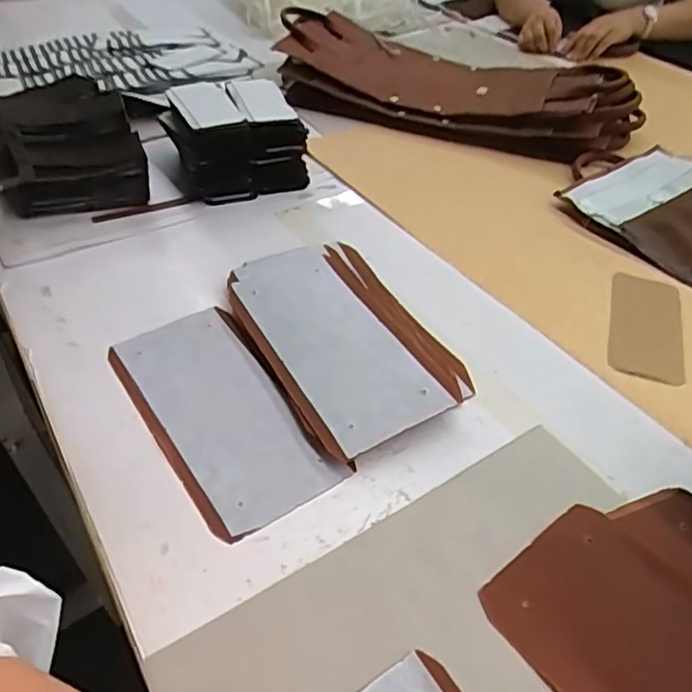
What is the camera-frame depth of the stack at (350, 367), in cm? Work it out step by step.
Edges: (287, 251), (405, 431)
Physical size across the line of sight: about 21.4 cm
Apparent size = sqrt((405 - 287)^2 + (431 - 251)^2) = 215 px
Focal length: about 590 px
Depth = focal length * physical size / apparent size = 590 * 21.4 / 215 = 58.7 cm
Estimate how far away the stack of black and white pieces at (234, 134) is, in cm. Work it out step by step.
Edges: (165, 132), (308, 132)
Physical size across the line of sight: about 19.8 cm
Apparent size = 308 - 165 = 143 px
Depth = focal length * physical size / apparent size = 590 * 19.8 / 143 = 81.7 cm
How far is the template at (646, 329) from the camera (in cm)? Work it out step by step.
Edges: (646, 279), (646, 379)
Physical size across the line of sight: about 10.6 cm
Apparent size = 379 - 279 = 100 px
Depth = focal length * physical size / apparent size = 590 * 10.6 / 100 = 62.5 cm
